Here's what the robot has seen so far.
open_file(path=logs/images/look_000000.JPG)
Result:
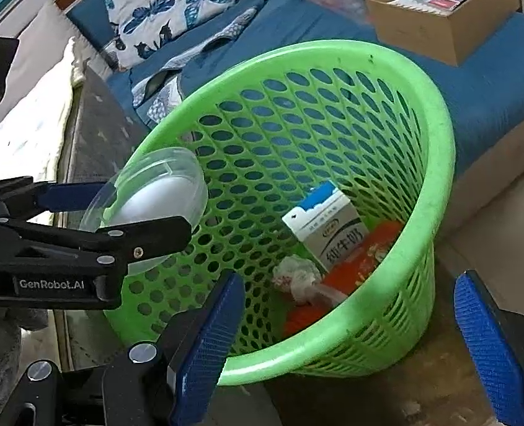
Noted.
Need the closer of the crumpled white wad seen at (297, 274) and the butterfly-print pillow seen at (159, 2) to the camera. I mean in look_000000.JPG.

The nearer one is the crumpled white wad.

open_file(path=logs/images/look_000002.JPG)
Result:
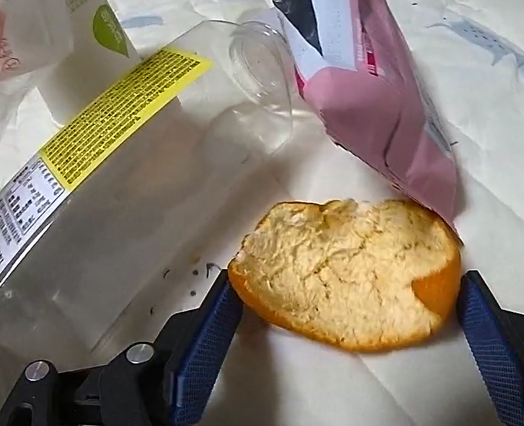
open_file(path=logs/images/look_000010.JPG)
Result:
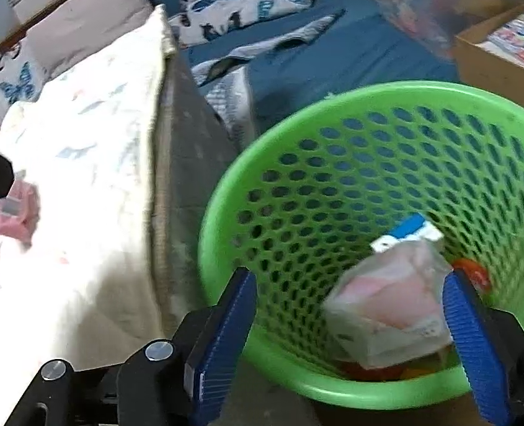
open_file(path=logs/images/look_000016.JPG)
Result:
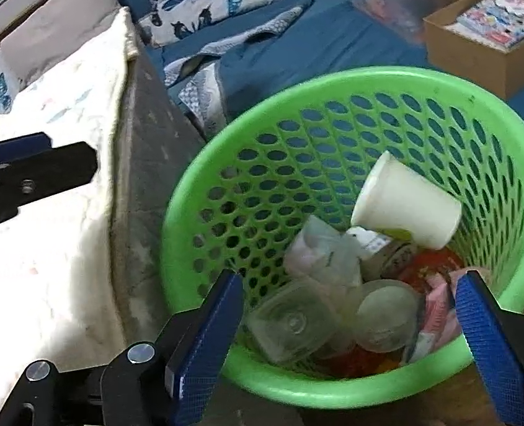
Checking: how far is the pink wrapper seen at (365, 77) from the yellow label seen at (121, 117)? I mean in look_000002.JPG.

It comes to 2.9 in.

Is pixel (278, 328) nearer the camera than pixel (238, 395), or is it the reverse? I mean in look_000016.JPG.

It's pixel (278, 328).

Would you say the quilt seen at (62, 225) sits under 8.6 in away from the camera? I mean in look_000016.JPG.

no

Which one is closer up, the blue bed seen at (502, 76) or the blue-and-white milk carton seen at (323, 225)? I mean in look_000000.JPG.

It looks like the blue-and-white milk carton is nearer.

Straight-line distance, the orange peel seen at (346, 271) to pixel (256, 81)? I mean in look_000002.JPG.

About 4.6 in.

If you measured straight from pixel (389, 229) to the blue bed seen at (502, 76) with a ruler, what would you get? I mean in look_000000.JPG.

They're about 15.9 in apart.

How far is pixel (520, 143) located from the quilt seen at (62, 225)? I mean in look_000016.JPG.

I'd say 13.7 in.

